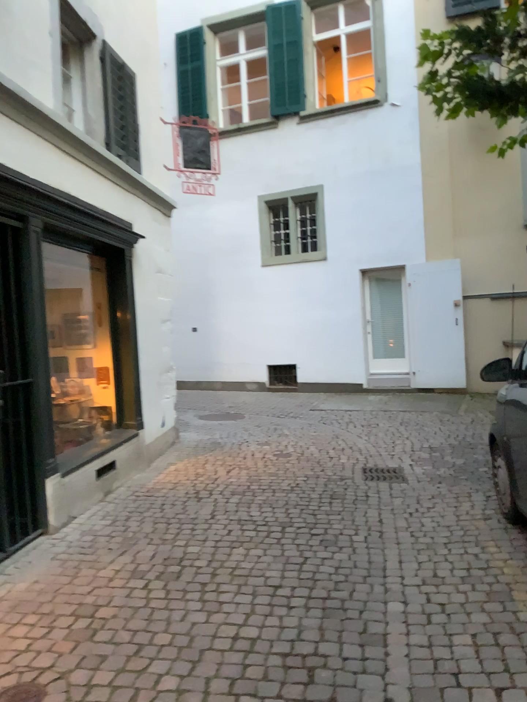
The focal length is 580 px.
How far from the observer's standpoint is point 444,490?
15.1 feet

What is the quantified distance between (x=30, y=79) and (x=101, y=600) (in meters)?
3.51

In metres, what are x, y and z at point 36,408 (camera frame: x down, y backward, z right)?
(0.46, -4.11, -1.60)

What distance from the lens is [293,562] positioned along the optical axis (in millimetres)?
3395

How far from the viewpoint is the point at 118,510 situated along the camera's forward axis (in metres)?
4.39

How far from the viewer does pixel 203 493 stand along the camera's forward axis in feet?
15.7

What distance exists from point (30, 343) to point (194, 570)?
1944mm

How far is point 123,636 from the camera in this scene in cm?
263

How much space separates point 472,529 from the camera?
375 centimetres

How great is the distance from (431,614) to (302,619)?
1.99 feet

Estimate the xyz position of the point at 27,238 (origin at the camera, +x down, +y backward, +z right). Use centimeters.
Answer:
(-73, -404, -163)

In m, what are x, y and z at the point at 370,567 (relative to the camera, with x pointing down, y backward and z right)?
(1.27, -3.29, 0.61)

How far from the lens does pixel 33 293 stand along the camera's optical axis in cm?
407

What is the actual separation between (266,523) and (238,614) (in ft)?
4.19

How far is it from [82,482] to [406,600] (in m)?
2.67

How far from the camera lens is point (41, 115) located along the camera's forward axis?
4.26m

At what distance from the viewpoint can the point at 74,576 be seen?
327 cm
